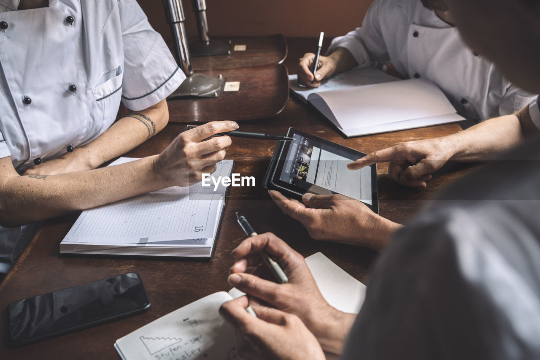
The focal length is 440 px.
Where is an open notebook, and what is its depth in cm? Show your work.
Position in the image: (154, 223)
Edges: (60, 244), (223, 206)
Apparent span = √((223 - 60)² + (244 - 206)²) = 167 px
Physical span ≈ 19.3 cm
Distance from the camera = focal length × physical span / apparent span = 440 × 19.3 / 167 = 50.9 cm
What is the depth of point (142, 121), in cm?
68.9
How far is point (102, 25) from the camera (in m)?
0.635
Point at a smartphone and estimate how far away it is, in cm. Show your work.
Position in the image: (76, 308)
Edges: (8, 326), (145, 290)
Apparent span = √((145 - 8)² + (326 - 290)²) = 142 px
Physical span ≈ 13.8 cm
Distance from the camera = focal length × physical span / apparent span = 440 × 13.8 / 142 = 42.8 cm
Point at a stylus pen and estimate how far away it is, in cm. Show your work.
Position in the image: (248, 134)
Edges: (187, 128), (292, 139)
Apparent span = √((292 - 187)² + (139 - 128)²) = 106 px
Physical span ≈ 14.0 cm
Distance from the camera = focal length × physical span / apparent span = 440 × 14.0 / 106 = 58.1 cm
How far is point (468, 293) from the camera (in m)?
0.224
